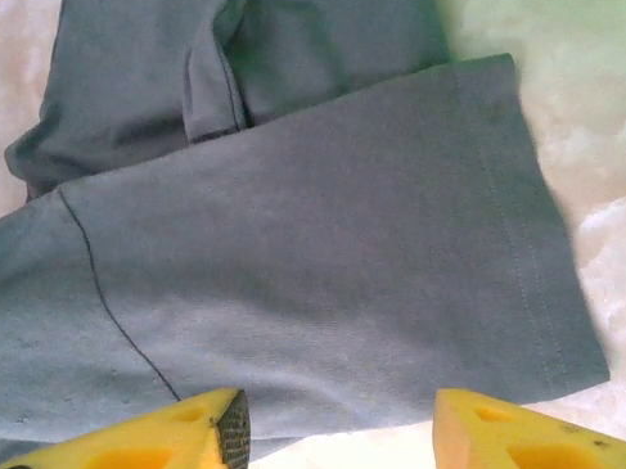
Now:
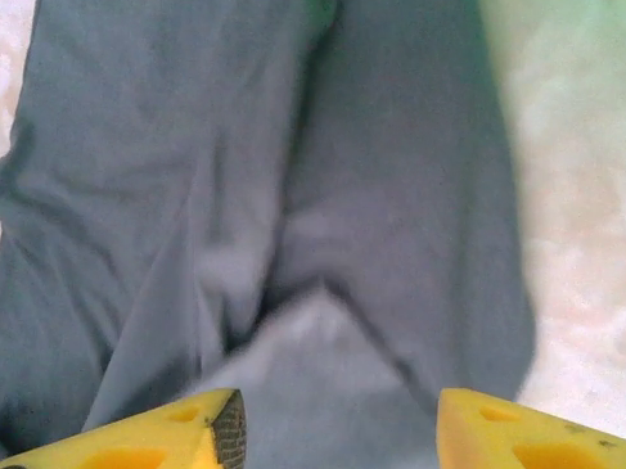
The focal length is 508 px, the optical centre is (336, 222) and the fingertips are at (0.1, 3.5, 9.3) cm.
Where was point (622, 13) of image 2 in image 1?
out of view
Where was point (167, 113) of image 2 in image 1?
[170, 79]
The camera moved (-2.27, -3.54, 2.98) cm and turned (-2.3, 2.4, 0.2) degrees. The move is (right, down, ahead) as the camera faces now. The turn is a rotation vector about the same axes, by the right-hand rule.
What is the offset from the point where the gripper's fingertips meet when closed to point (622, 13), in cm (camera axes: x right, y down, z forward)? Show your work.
Same point in image 1: out of view, so can't triangulate
Estimated depth: about 16.4 cm
Right of the camera: about 9.4 cm
Down from the camera: about -6.9 cm
From the fingertips = (right, down, depth) - fingertips = (9.4, -6.9, 16.4) - (0.1, 3.5, 9.3) = (9.3, -10.4, 7.1) cm
If I closed now, would that point be between the fingertips? no
